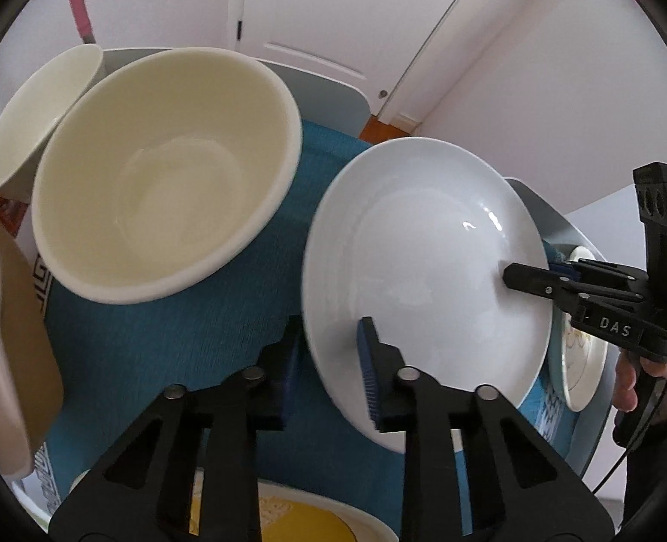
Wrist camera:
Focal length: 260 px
What distance is the blue table mat at (160, 338) from the camera at? Report lengths in centimeters.
Roughly 13.9 centimeters.
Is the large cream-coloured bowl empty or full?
Empty
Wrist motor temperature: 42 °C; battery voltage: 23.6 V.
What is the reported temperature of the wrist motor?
42 °C
does the large white plate at (426, 261) sit further than 8 centimeters away from the lens
(Y/N)
Y.
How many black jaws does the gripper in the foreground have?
Two
how far is the large white plate at (426, 261) from the spot at (150, 323) in real life
Report lengths in centimeters.
Roughly 17.9 centimeters.
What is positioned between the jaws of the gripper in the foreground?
The rim of a white plate
